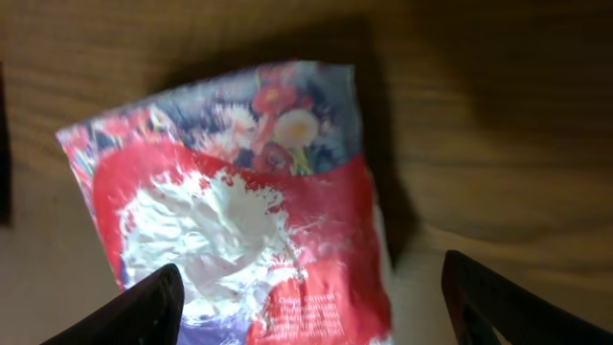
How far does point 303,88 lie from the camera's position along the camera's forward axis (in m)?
0.113

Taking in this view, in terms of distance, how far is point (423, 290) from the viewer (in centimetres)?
16.6

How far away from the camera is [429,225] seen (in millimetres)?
157

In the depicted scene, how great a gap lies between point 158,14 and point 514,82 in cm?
18.0

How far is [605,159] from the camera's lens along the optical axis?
131 millimetres

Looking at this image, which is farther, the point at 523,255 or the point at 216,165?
the point at 523,255

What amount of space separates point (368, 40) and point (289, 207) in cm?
8.6

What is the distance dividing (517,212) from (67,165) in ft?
0.892

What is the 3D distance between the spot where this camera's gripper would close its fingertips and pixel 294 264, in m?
0.030

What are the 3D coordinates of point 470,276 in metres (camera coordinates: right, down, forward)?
(0.044, 0.028, 0.081)

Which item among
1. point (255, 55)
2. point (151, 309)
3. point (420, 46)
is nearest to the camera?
point (151, 309)

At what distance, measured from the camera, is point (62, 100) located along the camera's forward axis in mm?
199

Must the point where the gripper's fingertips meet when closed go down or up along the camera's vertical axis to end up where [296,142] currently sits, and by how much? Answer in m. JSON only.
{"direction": "up", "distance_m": 0.046}

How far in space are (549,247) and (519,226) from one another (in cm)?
1.6

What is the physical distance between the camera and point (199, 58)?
0.168 meters

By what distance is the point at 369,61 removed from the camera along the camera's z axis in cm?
14.6

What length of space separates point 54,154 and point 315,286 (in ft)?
0.672

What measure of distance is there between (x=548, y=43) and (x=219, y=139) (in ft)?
0.459

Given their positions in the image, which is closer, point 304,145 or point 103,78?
point 304,145

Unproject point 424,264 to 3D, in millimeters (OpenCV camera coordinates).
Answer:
(63, 49, 162)

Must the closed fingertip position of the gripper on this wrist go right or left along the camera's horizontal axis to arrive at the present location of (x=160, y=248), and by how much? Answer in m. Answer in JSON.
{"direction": "left", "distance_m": 0.063}

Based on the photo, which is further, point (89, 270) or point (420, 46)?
point (89, 270)

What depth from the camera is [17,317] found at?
26.7 cm

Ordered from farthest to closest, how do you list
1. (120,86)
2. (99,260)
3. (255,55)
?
(99,260) > (120,86) > (255,55)

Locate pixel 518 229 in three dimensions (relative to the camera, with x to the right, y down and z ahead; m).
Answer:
(0.102, 0.028, 0.146)

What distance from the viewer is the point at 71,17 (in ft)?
0.599

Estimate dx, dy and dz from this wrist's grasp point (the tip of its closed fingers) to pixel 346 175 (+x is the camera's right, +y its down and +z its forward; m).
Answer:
(0.017, -0.033, 0.027)
